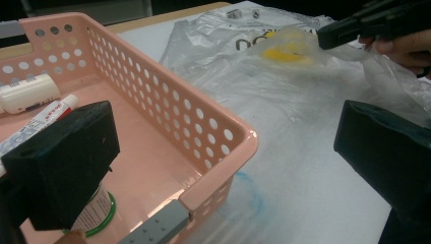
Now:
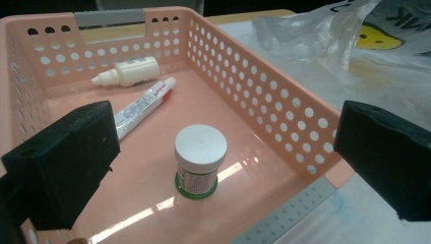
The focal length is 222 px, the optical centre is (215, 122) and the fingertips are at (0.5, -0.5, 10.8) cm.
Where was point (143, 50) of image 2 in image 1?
[36, 67]
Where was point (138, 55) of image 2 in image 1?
[30, 74]
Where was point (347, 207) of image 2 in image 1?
[266, 209]
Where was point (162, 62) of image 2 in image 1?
[65, 78]
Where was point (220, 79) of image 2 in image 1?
[132, 93]
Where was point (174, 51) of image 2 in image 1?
[79, 63]
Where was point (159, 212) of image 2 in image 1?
out of view
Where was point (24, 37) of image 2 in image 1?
out of view
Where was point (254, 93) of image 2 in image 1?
[164, 106]
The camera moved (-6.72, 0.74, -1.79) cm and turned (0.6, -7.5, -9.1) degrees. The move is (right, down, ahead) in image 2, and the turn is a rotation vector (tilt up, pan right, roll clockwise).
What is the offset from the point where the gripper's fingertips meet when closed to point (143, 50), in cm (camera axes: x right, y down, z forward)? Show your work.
Match in image 1: (36, 67)
Lens distortion: small
With the camera's turn undone = (36, 67) rotated by (-0.6, 7.5, 9.1) degrees = (89, 51)
Shift in x = 89 - 143 = -54 px
Pixels from centre = 89 - 215 = -126 px
Depth = (focal length · move right - pixels from centre · move ahead) / shift = (222 · (-6.72) - (-126) · (-1.79)) / (-54) = (-1491.84 - 225.54) / (-54) = -1717.38 / (-54) = 31.8 cm
Right of the camera = (x - centre x) · depth / focal length = (143 - 215) · 31.8 / 222 = -10.3 cm
Down from the camera = (y - centre y) · depth / focal length = (50 - 122) · 31.8 / 222 = -10.3 cm
From the fingertips = (right, down, depth) - fingertips = (-10.3, -10.3, 31.8) - (0.5, -0.5, 10.8) = (-10.8, -9.8, 21.0) cm
Between the fingers? no
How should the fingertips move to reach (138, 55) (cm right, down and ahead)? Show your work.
Match in image 1: (30, 74)
Lens distortion: small
With the camera's turn undone = (30, 74) rotated by (-0.6, 7.5, 9.1) degrees = (83, 57)
Shift in x = 83 - 138 = -55 px
Pixels from centre = 83 - 215 = -132 px
Depth = (focal length · move right - pixels from centre · move ahead) / shift = (222 · (-6.72) - (-132) · (-1.79)) / (-55) = (-1491.84 - 236.28) / (-55) = -1728.12 / (-55) = 31.4 cm
Right of the camera = (x - centre x) · depth / focal length = (138 - 215) · 31.4 / 222 = -10.9 cm
Down from the camera = (y - centre y) · depth / focal length = (55 - 122) · 31.4 / 222 = -9.5 cm
From the fingertips = (right, down, depth) - fingertips = (-10.9, -9.5, 31.4) - (0.5, -0.5, 10.8) = (-11.4, -9.0, 20.6) cm
Between the fingers? no
